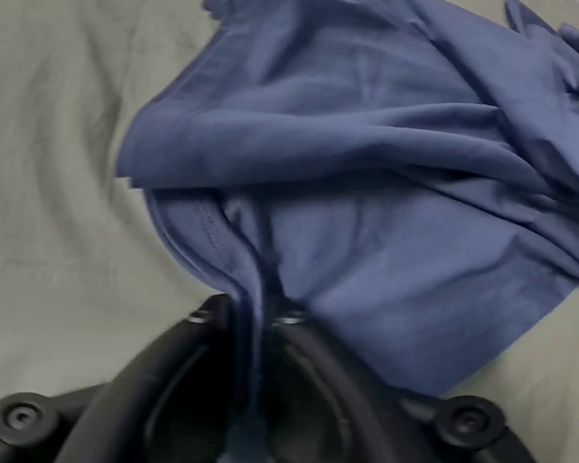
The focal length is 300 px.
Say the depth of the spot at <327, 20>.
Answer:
14 centimeters
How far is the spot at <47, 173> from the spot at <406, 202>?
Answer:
18 centimeters
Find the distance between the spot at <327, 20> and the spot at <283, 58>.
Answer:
4 centimeters
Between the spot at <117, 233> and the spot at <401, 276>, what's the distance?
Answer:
12 centimeters
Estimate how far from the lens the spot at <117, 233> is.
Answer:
12 centimeters
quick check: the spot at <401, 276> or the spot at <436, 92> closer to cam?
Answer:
the spot at <401, 276>
